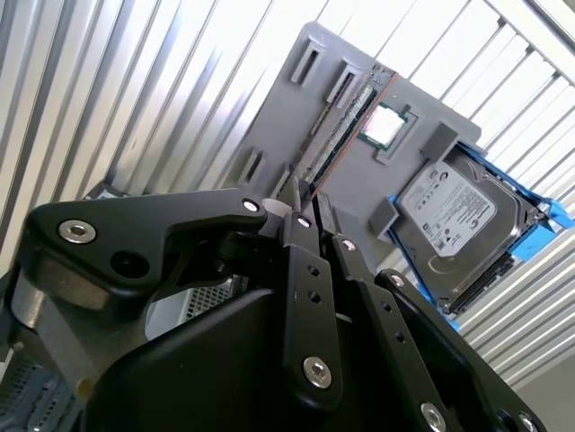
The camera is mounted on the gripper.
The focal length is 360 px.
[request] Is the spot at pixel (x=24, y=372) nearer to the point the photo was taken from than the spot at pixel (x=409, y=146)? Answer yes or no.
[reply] no
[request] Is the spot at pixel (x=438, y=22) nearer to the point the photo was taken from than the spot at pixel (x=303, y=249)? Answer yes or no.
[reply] no
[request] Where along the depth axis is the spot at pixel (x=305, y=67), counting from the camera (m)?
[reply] The photo places the spot at pixel (x=305, y=67) at a depth of 0.301 m.
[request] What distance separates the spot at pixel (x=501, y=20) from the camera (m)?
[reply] The estimated depth of the spot at pixel (x=501, y=20) from the camera is 0.311 m.
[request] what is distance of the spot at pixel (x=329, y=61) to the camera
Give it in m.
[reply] The spot at pixel (x=329, y=61) is at a depth of 0.316 m.
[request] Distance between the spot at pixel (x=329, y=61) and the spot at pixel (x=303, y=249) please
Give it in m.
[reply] The spot at pixel (x=329, y=61) and the spot at pixel (x=303, y=249) sit about 0.263 m from each other.
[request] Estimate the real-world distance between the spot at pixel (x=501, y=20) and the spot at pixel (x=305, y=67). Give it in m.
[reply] The actual distance between the spot at pixel (x=501, y=20) and the spot at pixel (x=305, y=67) is close to 0.181 m.
